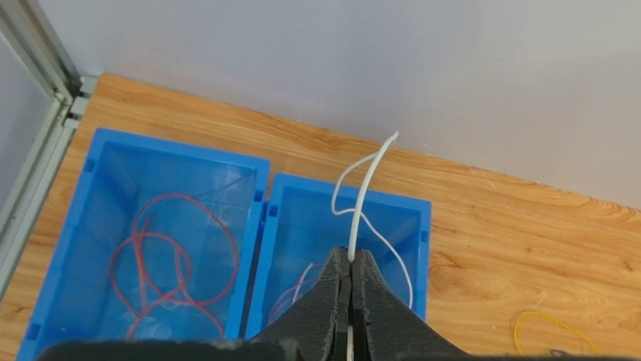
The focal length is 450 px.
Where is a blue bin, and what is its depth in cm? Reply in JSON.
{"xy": [138, 168], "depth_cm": 42.6}
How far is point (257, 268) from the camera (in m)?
0.383
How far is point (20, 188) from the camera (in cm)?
49.9
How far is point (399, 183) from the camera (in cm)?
56.0
